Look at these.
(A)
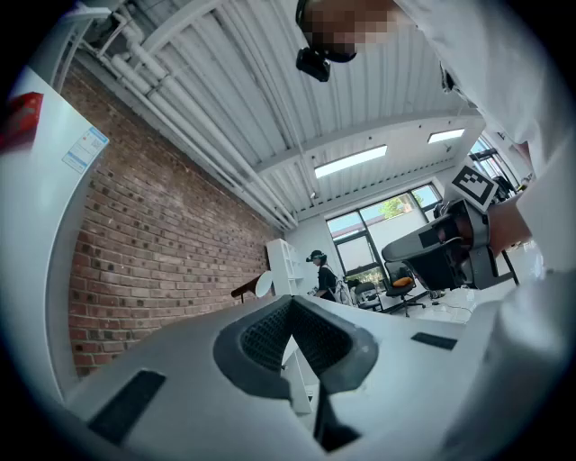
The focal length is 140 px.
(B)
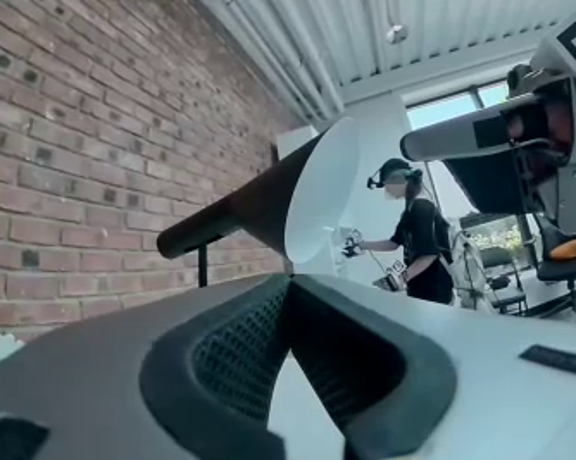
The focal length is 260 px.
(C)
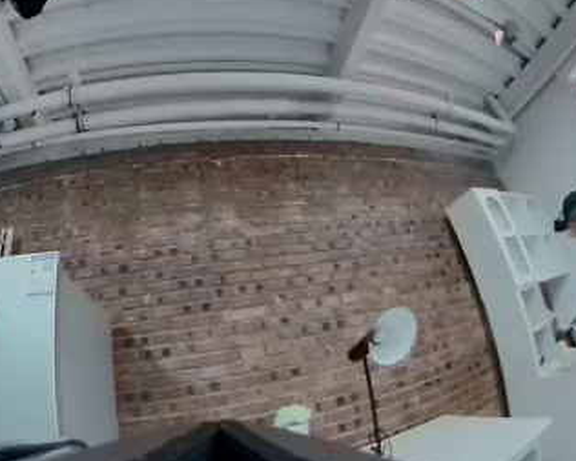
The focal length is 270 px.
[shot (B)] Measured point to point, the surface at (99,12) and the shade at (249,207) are 0.88 m apart.
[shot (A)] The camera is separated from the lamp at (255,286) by 0.66 m.
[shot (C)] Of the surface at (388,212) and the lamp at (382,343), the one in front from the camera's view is the lamp at (382,343).
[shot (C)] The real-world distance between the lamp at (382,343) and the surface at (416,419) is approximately 0.89 m.
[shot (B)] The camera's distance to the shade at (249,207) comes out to 0.25 m.
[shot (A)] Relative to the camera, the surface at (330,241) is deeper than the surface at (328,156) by 1.02 m.
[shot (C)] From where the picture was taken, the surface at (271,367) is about 1.08 m away.
